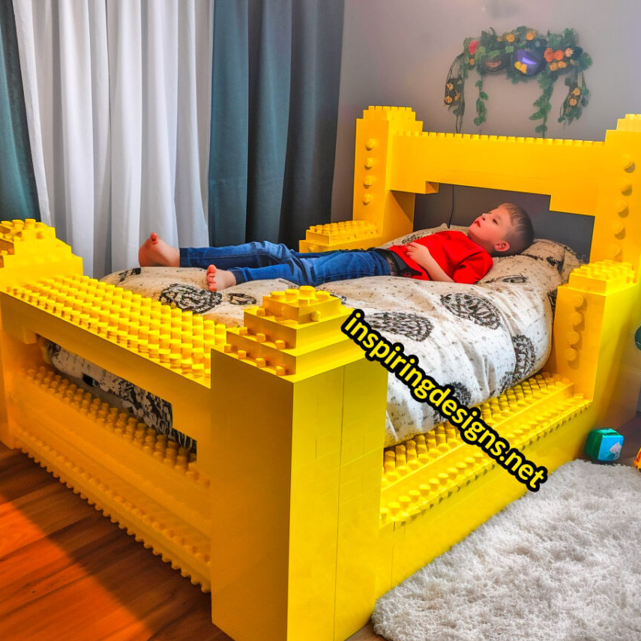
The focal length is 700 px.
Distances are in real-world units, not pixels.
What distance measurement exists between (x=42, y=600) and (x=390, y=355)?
885 millimetres

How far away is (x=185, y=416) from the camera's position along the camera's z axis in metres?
1.35

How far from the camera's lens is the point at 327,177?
3035 millimetres

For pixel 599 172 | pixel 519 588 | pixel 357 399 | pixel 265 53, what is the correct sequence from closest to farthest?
pixel 357 399, pixel 519 588, pixel 599 172, pixel 265 53

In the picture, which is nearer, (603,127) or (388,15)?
(603,127)

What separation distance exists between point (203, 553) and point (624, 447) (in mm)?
1407

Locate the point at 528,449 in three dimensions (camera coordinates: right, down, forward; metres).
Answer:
(0.52, 0.32, 1.77)

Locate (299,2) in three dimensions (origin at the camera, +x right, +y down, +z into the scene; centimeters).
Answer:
(-8, -127, 280)

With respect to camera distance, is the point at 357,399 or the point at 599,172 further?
the point at 599,172

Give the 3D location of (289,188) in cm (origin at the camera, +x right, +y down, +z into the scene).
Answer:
(-13, -56, 296)

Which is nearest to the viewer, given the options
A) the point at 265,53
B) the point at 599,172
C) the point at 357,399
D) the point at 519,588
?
the point at 357,399

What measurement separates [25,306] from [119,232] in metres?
0.63

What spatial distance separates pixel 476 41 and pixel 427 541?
193 cm

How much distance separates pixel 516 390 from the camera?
1.98m

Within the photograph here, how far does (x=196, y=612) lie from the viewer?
1.42 metres

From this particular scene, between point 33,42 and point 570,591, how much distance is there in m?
2.03

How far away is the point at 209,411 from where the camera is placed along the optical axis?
129 cm

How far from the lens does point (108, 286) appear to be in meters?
1.86

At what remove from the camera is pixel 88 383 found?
182cm

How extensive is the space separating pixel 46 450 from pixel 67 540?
330 mm

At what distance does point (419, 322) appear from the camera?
5.56 ft

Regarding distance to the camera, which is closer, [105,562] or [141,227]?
[105,562]

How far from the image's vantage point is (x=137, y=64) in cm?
233
